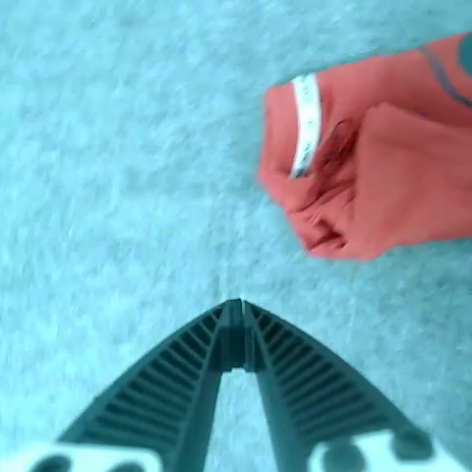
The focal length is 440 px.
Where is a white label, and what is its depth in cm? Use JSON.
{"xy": [304, 84], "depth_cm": 23.4}
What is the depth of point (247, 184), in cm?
26.9
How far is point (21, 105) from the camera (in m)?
0.282
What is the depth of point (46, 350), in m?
0.285
